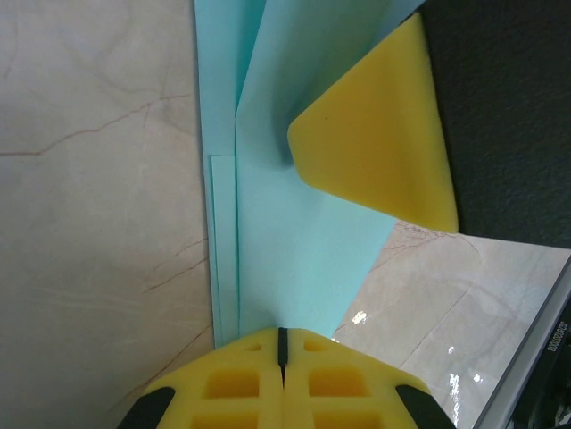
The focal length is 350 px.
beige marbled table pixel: (99, 224)
